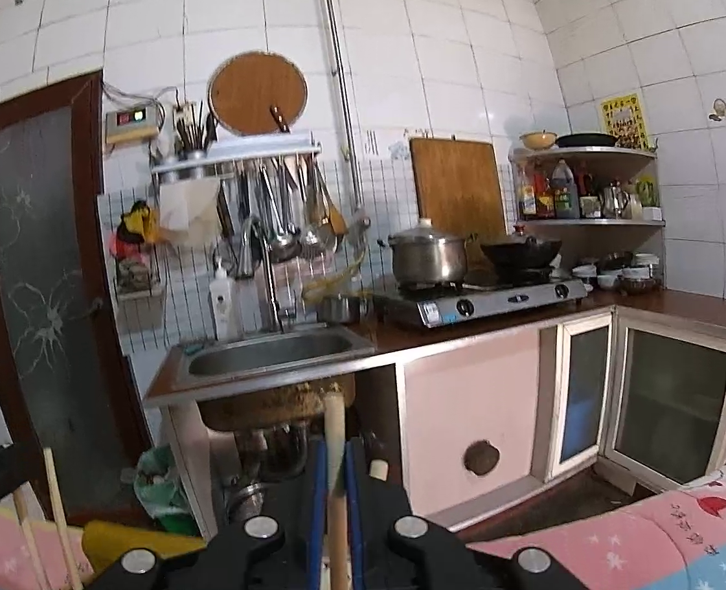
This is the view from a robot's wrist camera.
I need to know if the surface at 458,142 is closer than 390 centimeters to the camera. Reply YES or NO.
YES.
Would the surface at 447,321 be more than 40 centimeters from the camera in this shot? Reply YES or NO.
YES.
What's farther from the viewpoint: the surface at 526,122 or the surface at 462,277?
The surface at 526,122.
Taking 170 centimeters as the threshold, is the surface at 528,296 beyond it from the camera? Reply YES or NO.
NO.
